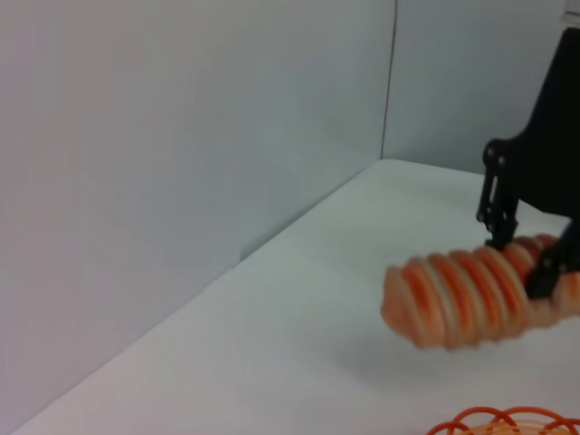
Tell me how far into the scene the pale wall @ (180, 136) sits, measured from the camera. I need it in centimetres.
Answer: around 44.0 cm
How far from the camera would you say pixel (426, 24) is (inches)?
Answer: around 29.0 in
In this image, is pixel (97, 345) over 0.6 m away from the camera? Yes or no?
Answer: no
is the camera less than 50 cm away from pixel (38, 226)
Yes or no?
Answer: yes
